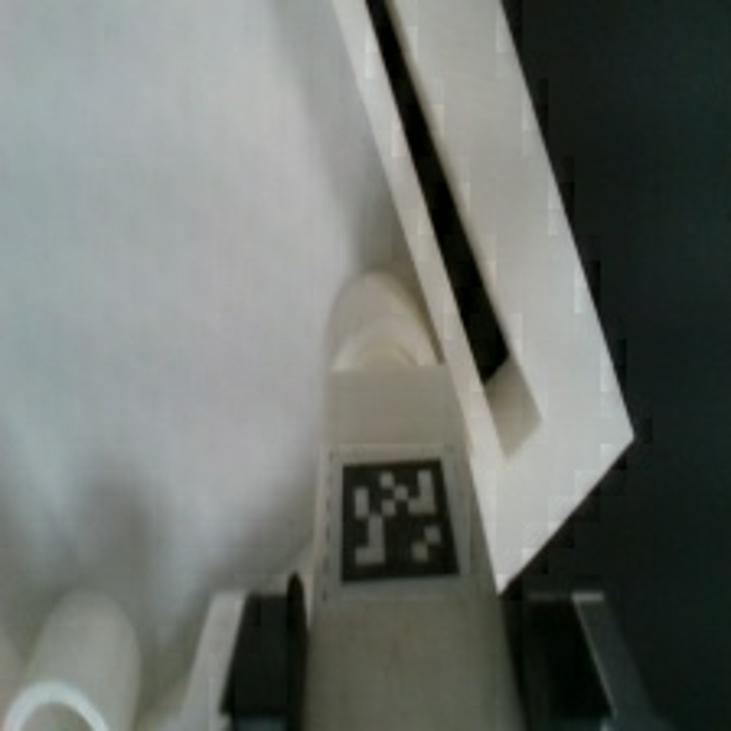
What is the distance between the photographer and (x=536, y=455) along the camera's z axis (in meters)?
0.15

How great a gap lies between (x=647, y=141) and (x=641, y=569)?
8.7 cm

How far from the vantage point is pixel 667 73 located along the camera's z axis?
0.513ft

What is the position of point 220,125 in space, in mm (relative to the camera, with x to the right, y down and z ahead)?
(-43, -38, 149)

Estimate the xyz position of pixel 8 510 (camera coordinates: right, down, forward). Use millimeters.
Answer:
(-118, 28, 167)

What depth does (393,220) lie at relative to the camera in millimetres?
158

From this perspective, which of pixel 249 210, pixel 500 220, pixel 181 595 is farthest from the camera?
pixel 181 595

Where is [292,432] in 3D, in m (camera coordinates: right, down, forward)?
(-0.026, 0.014, 0.170)

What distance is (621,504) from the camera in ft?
0.60

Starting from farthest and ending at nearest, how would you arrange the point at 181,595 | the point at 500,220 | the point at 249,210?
the point at 181,595 > the point at 249,210 > the point at 500,220

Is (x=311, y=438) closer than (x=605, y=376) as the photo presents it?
No

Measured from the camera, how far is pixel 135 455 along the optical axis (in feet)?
0.55

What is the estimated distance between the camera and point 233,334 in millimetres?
162

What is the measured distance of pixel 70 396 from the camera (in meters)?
0.16

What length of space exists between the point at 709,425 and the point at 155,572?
0.635 feet

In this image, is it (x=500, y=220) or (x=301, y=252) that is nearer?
(x=500, y=220)

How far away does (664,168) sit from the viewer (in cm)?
16.2

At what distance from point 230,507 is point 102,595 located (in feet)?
0.15

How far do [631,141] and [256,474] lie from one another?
0.13m

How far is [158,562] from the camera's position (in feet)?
0.57

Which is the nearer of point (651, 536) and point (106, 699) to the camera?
point (106, 699)

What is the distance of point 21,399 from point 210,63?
0.09 m

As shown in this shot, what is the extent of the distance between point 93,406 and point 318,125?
8.7 cm
